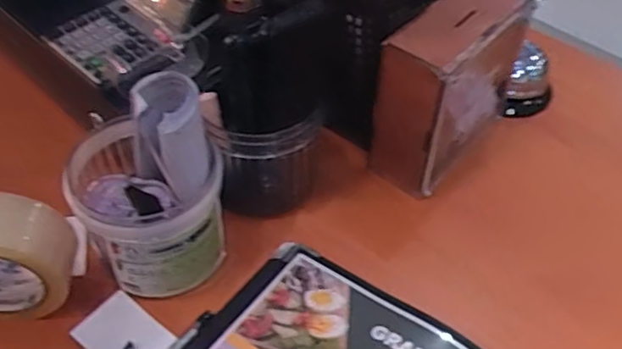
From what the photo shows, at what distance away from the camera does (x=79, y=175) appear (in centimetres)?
49.7

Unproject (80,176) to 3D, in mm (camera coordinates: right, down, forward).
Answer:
(-182, 2, 498)

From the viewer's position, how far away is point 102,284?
53.4cm

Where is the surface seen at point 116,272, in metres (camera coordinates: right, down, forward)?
(-0.155, 0.078, 0.501)

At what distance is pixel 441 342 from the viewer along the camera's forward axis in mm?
482

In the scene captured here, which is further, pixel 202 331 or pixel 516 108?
pixel 516 108

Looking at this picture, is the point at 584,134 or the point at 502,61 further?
the point at 584,134

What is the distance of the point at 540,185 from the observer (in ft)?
2.047

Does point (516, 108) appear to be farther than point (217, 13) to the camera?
Yes

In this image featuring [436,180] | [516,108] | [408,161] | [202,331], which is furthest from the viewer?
[516,108]

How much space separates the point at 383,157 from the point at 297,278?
136mm

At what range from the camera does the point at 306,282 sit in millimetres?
533

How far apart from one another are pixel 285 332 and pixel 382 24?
0.905 ft

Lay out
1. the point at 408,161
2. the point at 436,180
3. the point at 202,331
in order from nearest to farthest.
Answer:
1. the point at 202,331
2. the point at 408,161
3. the point at 436,180

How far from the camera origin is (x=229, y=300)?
1.735 ft

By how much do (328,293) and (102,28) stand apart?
1.064 feet

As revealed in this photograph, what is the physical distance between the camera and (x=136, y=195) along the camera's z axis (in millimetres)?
447

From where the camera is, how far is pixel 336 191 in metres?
0.612

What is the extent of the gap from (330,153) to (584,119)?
289 mm

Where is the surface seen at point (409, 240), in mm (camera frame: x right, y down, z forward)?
(91, 60, 579)

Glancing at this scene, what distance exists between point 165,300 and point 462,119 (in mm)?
312

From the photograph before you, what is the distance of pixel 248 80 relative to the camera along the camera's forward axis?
1.946 ft

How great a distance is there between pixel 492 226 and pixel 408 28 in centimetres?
20.0
